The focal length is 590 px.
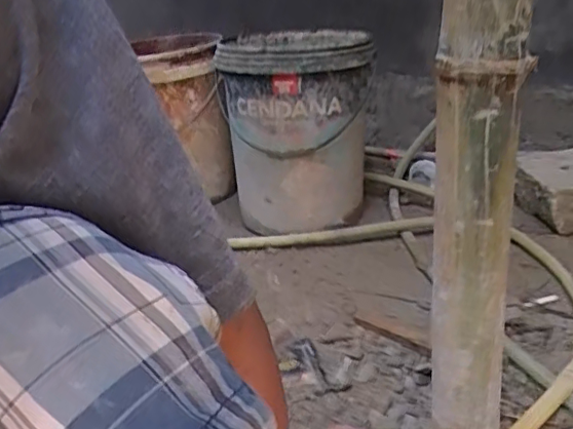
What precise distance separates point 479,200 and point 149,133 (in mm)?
349

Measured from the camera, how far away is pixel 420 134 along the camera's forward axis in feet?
4.424

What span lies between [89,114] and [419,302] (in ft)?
2.558

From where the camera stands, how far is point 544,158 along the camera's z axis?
1.152 m

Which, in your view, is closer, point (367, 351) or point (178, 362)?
point (178, 362)

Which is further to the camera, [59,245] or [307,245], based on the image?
[307,245]

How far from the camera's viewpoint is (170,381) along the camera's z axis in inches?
6.74

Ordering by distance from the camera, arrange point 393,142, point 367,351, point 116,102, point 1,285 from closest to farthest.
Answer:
point 1,285 < point 116,102 < point 367,351 < point 393,142

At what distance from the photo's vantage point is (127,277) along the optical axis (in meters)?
0.183

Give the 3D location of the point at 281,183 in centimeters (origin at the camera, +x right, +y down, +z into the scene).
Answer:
(-0.8, -5.6, 105.2)

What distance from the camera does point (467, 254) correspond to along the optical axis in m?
0.526

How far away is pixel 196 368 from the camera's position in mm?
181

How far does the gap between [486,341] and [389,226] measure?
541mm

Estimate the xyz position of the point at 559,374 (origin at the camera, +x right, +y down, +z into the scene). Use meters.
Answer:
(0.323, 0.189, 0.694)

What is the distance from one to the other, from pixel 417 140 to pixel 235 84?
528 mm

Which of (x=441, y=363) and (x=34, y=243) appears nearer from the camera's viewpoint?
(x=34, y=243)

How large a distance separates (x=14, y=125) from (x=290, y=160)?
0.826 m

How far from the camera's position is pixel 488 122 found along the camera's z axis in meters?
0.479

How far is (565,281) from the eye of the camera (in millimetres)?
891

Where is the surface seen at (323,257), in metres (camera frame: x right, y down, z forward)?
(0.068, 0.077, 1.063)

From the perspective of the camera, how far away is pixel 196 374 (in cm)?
17.9

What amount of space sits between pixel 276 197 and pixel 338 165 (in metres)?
0.127

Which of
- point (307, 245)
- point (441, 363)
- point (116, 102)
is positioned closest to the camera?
point (116, 102)
